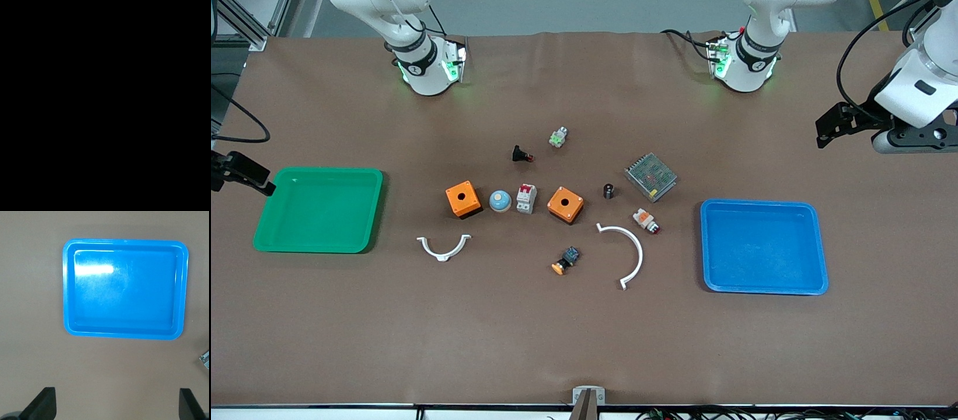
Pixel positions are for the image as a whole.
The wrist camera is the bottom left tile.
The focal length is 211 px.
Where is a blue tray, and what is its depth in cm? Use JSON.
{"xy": [124, 243], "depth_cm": 54.7}
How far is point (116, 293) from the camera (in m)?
0.60
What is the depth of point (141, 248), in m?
0.56
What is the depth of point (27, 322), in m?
0.62
